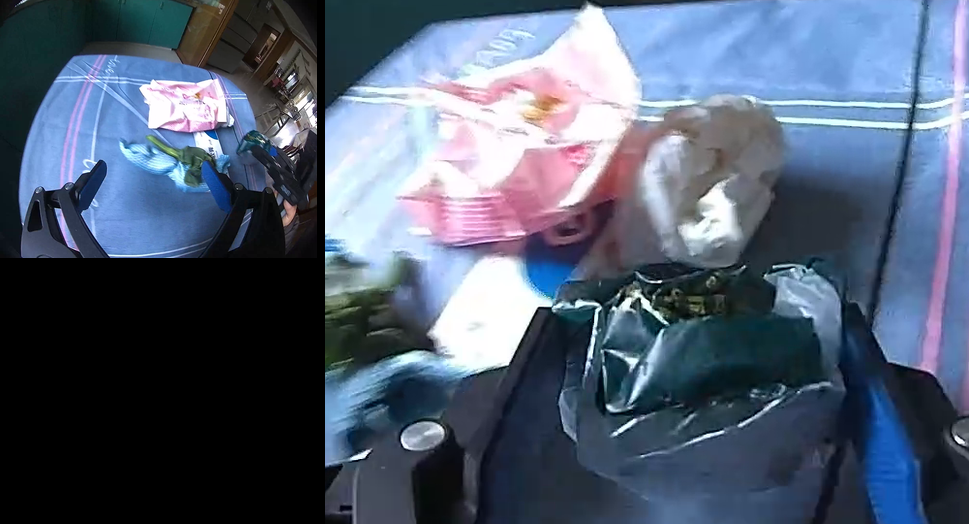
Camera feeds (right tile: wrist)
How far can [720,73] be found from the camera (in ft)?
0.99

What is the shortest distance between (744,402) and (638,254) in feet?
0.34

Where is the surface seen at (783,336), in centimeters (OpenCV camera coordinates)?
(2.5, 1.4, 10.9)

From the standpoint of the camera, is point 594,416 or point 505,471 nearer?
point 505,471

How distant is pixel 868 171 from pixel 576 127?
11.5 cm

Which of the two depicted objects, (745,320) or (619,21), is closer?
(745,320)

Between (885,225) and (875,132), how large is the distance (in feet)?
0.18

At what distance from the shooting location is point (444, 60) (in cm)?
42.4

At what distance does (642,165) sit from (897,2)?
214 mm

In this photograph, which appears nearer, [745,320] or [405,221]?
[745,320]

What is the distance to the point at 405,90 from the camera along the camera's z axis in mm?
407

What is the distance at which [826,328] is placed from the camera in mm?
111

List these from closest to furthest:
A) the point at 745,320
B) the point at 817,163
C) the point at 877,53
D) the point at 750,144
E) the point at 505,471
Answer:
the point at 505,471, the point at 745,320, the point at 750,144, the point at 817,163, the point at 877,53

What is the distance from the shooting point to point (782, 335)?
109 millimetres

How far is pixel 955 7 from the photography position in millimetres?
264

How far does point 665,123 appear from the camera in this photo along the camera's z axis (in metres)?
0.19

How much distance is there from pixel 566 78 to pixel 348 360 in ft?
0.42

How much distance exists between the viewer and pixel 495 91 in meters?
0.25

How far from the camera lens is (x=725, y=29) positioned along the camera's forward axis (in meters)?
0.33

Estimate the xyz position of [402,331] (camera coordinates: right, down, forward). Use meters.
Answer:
(-0.079, 0.024, 0.180)

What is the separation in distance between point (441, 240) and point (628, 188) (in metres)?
0.09

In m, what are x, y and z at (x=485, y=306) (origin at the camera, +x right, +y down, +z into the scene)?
(-0.054, 0.016, 0.196)

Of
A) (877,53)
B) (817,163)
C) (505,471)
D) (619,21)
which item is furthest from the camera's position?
(619,21)
